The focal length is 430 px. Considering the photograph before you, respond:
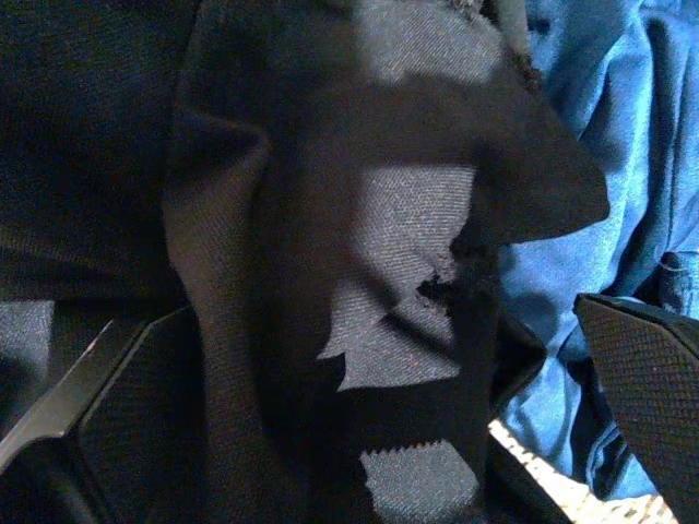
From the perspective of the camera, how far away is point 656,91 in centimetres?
14.2

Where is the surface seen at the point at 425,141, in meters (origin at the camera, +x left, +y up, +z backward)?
(-0.015, 0.025, -0.084)

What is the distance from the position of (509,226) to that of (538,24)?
88 mm

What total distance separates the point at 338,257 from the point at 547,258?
3.65 inches

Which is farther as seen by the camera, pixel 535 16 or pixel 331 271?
pixel 535 16

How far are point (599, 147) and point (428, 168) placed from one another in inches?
3.65

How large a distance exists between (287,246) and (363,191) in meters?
0.018

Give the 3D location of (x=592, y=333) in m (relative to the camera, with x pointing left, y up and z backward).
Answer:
(-0.057, -0.016, -0.099)

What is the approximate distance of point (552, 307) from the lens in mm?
145

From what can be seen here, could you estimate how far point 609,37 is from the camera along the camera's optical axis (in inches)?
5.31

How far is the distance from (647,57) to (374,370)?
0.454 ft

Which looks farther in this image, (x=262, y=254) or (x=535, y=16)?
(x=535, y=16)

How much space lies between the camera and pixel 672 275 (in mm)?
153

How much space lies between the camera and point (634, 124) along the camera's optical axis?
13.9 centimetres

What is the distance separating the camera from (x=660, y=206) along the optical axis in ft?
0.478

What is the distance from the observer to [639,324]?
0.082 m

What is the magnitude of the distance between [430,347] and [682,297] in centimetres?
12.7

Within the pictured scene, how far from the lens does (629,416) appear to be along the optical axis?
86 mm

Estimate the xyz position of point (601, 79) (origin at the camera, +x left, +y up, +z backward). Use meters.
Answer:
(-0.082, 0.061, -0.138)

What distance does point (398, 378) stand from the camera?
0.082 meters

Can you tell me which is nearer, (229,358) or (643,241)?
(229,358)
